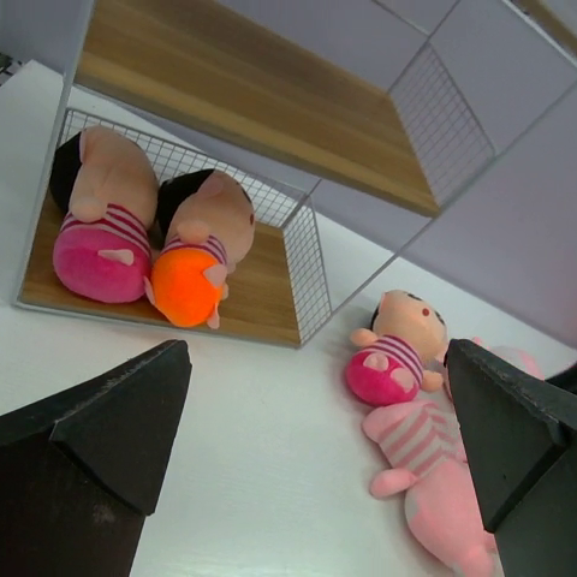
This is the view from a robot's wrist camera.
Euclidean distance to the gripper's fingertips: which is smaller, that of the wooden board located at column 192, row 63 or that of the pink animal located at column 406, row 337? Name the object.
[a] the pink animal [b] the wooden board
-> b
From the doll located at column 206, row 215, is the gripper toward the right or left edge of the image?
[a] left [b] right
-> b
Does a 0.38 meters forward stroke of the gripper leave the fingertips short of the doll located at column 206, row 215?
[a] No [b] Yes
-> a
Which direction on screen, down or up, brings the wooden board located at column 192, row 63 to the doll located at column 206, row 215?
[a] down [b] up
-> a
